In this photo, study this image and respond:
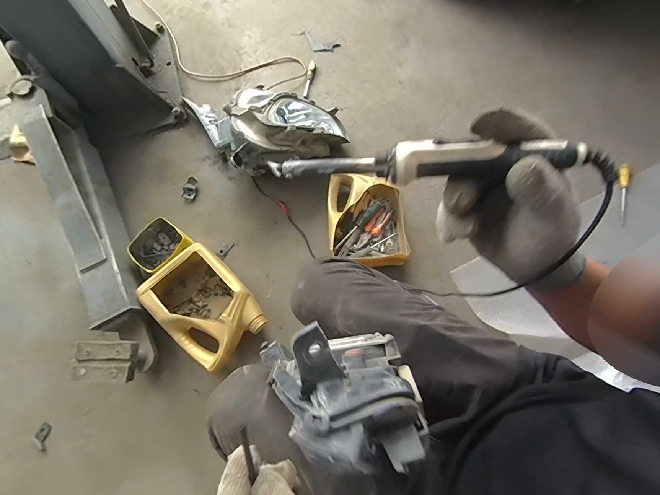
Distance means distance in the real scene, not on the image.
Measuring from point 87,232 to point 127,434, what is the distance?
0.507m

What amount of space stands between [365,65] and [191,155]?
0.719 m

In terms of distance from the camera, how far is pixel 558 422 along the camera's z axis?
29.1cm

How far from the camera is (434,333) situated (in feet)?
1.272

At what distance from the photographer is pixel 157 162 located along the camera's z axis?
38.95 inches

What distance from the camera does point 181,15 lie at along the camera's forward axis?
1.199 m

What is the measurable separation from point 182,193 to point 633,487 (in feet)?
3.405

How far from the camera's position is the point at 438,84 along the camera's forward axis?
101.6cm

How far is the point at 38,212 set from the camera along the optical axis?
938mm

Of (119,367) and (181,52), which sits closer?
(119,367)

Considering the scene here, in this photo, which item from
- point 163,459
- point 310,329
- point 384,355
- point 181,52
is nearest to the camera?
point 310,329

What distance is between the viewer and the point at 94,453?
0.726m

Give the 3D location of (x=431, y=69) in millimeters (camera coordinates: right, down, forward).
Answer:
(362, -635, 1047)

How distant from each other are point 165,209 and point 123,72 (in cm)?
45.0

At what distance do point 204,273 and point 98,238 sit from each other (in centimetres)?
27.2

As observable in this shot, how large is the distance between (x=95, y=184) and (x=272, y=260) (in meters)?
0.552

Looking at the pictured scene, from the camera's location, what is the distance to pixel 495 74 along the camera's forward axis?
3.677 feet

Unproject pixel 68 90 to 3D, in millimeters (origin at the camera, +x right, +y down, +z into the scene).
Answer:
(-801, -482, 900)

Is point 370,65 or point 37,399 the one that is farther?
point 370,65

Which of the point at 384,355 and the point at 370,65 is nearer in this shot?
the point at 384,355

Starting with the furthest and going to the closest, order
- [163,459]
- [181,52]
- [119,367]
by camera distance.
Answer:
[181,52] → [163,459] → [119,367]

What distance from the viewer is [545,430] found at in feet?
0.966

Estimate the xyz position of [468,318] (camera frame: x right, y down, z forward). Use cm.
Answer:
(37.6, 19.3, 79.9)
